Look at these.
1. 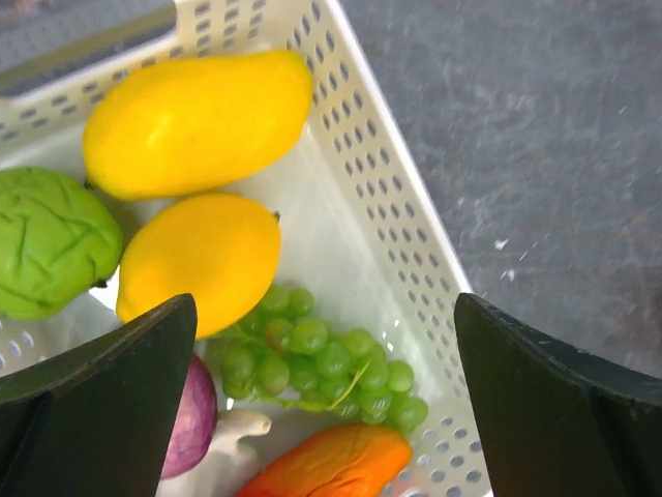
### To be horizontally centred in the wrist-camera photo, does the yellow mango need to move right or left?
right

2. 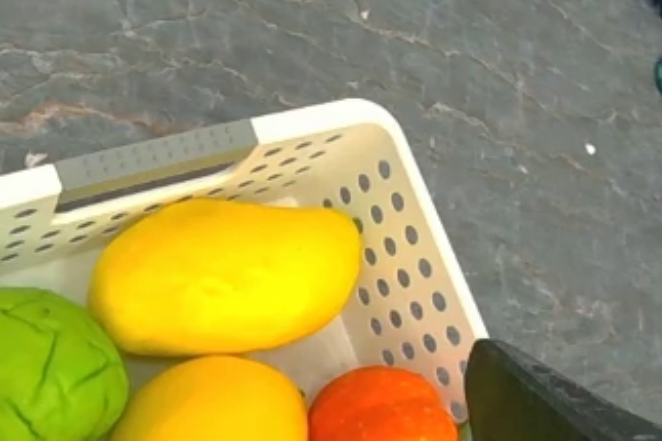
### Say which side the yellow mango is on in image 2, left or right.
left

